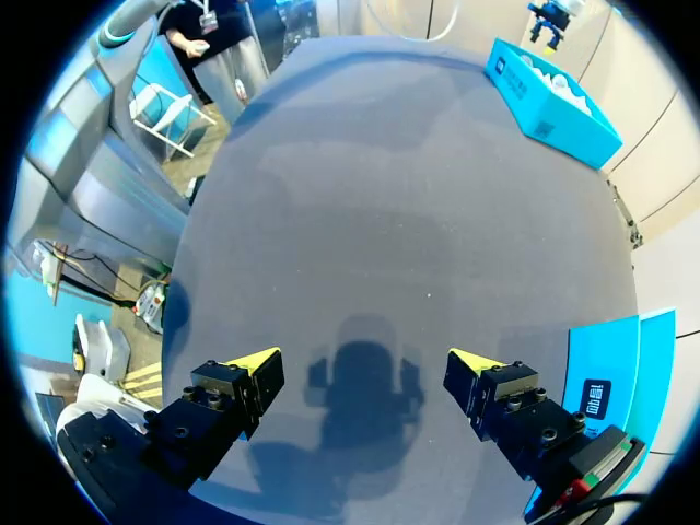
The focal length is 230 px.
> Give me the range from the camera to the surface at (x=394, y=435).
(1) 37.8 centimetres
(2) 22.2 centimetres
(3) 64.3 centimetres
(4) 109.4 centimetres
2
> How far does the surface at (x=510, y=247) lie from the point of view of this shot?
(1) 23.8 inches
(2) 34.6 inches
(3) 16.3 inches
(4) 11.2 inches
4
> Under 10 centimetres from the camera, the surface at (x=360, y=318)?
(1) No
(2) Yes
1
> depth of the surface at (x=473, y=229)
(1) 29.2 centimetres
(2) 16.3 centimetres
1
